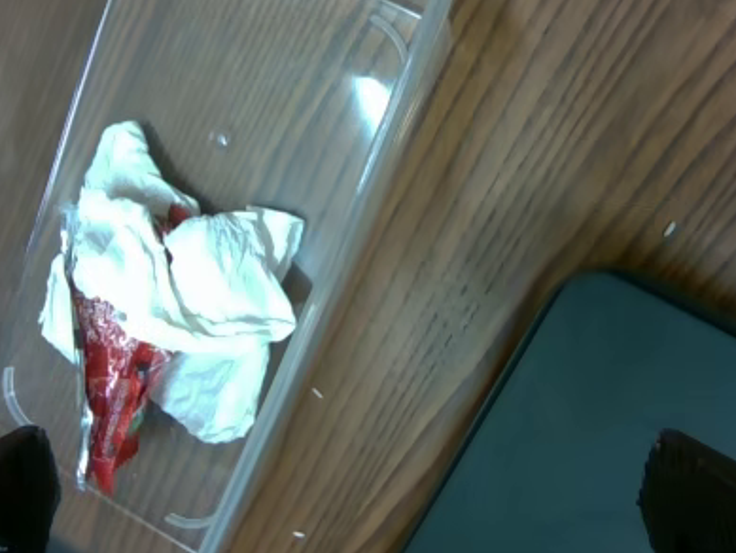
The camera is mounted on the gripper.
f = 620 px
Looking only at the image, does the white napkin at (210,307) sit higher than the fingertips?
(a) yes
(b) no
a

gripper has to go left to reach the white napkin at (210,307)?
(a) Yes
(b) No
a

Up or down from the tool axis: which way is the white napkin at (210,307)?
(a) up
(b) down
b

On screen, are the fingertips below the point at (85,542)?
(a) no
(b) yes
a

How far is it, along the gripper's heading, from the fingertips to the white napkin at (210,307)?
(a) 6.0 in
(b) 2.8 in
a

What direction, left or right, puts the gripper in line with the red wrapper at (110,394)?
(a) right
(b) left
b

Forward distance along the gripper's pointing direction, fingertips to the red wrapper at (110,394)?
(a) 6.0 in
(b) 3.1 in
a

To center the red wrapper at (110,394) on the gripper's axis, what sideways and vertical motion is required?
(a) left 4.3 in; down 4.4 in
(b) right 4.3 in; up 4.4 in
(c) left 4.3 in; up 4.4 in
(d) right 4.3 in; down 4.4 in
a

